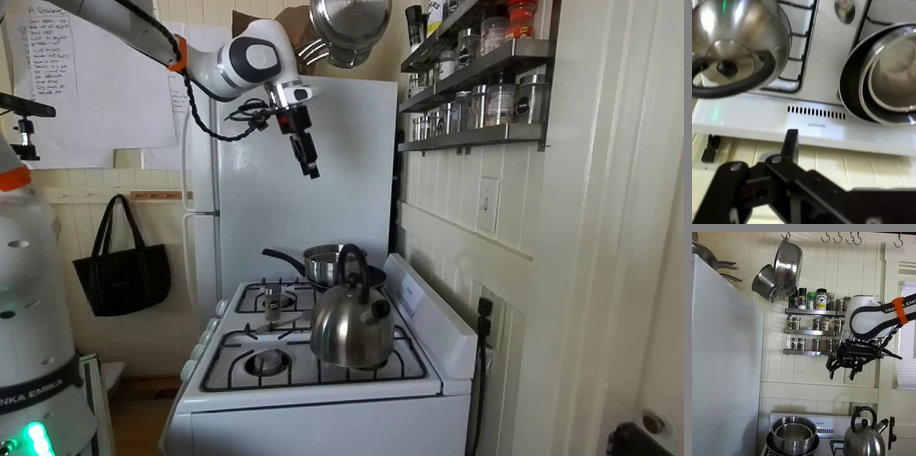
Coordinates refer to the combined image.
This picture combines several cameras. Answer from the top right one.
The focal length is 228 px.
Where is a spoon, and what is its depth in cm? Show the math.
Position in the image: (844, 10)
Edge pixels: (835, 12), (855, 12)
Size in the image = 855 − 835 = 20 px
Physical size ≈ 4.1 cm
Depth = focal length × physical size ÷ size in the image = 228 × 4.1 ÷ 20 = 46.7 cm
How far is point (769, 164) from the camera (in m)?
0.112
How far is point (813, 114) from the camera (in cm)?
60.7
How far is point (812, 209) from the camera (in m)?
0.088
